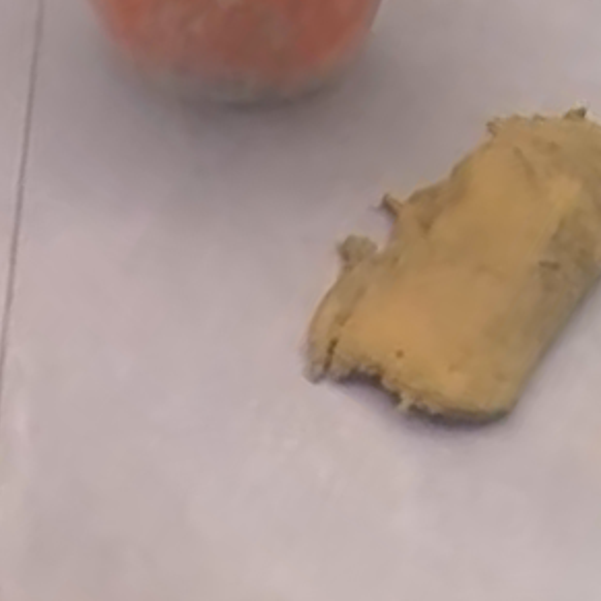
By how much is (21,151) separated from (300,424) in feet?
0.69

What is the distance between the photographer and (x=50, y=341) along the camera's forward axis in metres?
0.55

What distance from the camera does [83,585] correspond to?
1.566ft

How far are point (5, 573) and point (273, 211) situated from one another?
0.22m

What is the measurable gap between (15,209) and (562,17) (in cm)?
34.1

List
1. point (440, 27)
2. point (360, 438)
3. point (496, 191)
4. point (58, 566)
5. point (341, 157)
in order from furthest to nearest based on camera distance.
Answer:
point (440, 27) → point (341, 157) → point (496, 191) → point (360, 438) → point (58, 566)

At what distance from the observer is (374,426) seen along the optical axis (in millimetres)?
539

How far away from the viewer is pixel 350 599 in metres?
0.48

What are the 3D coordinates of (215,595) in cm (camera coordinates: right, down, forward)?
(-3.1, 10.7, 48.0)

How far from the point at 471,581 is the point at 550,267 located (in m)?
0.15

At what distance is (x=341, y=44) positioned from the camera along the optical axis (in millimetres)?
649

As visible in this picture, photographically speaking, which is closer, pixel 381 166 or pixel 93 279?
pixel 93 279

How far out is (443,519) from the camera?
51.3 cm

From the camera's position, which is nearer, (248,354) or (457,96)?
(248,354)

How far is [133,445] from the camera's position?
1.703 ft

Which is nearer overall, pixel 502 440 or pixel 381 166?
pixel 502 440

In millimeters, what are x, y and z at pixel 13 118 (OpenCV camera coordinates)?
(-147, -93, 645)

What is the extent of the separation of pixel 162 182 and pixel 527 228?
177 mm

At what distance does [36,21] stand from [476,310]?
0.31 metres

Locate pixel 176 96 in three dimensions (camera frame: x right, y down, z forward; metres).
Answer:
(-0.065, -0.107, 0.666)

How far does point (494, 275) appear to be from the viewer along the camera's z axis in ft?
1.84

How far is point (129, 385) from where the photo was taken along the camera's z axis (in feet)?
1.77

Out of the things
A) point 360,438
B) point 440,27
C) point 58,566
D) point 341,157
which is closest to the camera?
point 58,566
